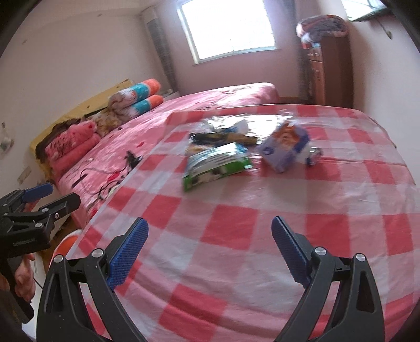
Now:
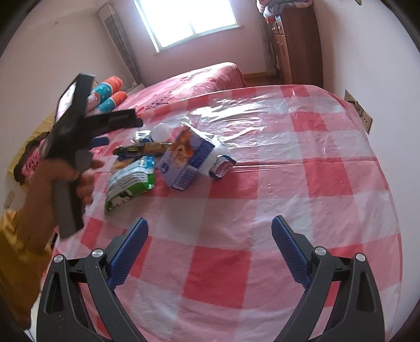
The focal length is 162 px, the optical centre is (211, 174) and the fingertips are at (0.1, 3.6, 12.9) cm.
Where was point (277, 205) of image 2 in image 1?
[355, 186]
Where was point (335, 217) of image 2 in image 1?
[389, 196]
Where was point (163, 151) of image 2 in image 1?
[253, 141]
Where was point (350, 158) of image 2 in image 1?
[391, 163]
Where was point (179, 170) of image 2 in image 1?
[285, 153]
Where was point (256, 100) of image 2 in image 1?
[318, 116]
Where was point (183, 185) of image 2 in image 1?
[285, 168]
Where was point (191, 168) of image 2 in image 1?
[293, 153]
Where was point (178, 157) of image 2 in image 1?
[284, 142]
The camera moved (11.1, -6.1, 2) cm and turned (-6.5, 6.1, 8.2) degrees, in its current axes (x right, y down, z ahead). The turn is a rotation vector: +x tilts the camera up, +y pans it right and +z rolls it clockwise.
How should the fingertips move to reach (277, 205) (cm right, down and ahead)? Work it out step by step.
In image 1: (355, 186)
Lens distortion: too large to triangulate
Depth ≈ 15.3 cm
Right of the camera ≈ 6.7 cm
Down from the camera ≈ 3.2 cm
Offset = (right, down, depth) - fingertips = (6.7, 3.2, 15.3) - (0.1, 3.6, 12.9) = (6.6, -0.4, 2.4) cm
Between the fingers? no
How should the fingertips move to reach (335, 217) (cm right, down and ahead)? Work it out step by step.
In image 1: (389, 196)
Lens distortion: too large to triangulate
Depth ≈ 12.1 cm
Right of the camera ≈ 12.2 cm
Down from the camera ≈ 4.2 cm
Offset = (right, down, depth) - fingertips = (12.2, 4.2, 12.1) - (0.1, 3.6, 12.9) = (12.1, 0.6, -0.8) cm
Between the fingers? no
